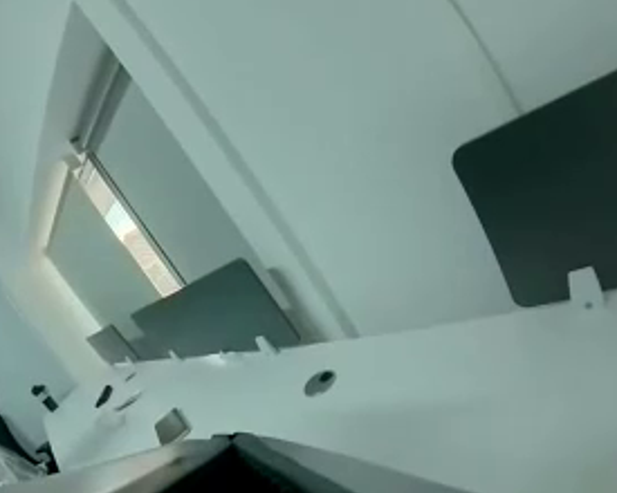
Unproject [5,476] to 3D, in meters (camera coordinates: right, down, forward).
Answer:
(-0.621, 0.499, 0.437)

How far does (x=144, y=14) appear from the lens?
589 mm

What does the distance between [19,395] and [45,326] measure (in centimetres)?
52.1

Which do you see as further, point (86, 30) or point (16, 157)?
point (16, 157)

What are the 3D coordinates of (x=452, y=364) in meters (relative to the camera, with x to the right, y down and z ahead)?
(0.205, 0.160, 0.454)

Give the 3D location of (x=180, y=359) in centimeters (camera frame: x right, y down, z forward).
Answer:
(-46.1, 42.1, 113.1)

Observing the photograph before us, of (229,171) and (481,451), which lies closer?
(481,451)

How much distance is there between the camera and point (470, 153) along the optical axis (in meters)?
0.39

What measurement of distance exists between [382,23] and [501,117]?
0.21m

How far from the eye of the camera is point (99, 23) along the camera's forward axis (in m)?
0.62

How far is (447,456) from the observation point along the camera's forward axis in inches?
12.98

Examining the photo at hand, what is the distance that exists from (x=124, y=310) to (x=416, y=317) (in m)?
1.67

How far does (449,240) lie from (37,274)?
102.37 inches

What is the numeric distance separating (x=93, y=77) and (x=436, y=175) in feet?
3.63

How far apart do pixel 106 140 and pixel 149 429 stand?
42.65 inches

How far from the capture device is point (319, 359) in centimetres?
65.7

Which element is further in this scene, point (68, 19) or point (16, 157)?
point (16, 157)

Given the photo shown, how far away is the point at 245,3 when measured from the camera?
50.8 centimetres

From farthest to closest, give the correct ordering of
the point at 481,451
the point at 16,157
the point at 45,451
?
1. the point at 45,451
2. the point at 16,157
3. the point at 481,451

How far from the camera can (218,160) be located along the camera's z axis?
67.4 cm

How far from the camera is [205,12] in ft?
1.78

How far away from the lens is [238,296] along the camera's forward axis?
74.7 centimetres

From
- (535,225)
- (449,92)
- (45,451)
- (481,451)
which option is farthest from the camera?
(45,451)
